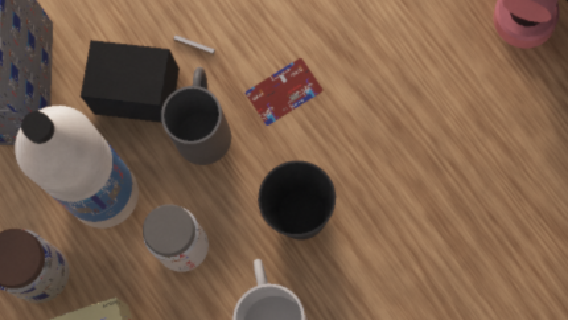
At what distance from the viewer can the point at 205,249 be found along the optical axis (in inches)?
57.98

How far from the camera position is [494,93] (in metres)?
1.521

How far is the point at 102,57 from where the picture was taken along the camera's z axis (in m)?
1.487

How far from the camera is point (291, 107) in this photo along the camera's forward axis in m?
1.534

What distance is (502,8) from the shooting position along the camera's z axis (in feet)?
4.957

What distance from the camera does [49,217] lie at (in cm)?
152.3

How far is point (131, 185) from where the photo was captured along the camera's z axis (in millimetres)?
1477

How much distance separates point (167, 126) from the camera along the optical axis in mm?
1449
